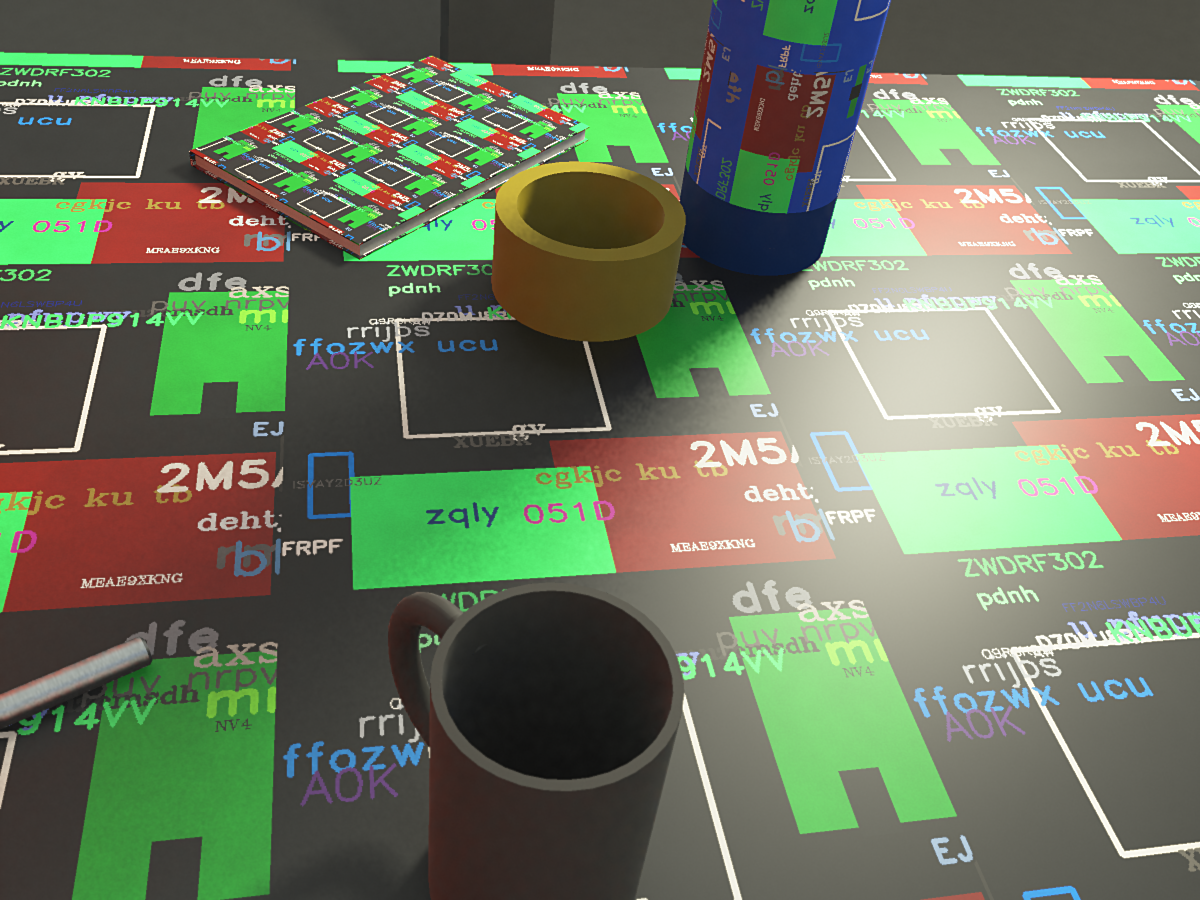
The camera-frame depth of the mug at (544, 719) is 37 cm.
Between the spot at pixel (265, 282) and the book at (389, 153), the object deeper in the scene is the book at (389, 153).
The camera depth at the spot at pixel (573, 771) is 39 cm.
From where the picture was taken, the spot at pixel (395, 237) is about 64 cm away.
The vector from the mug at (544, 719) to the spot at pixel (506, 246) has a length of 28 cm.
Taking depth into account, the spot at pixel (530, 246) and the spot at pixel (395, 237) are 11 cm apart.
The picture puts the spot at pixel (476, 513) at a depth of 49 cm.
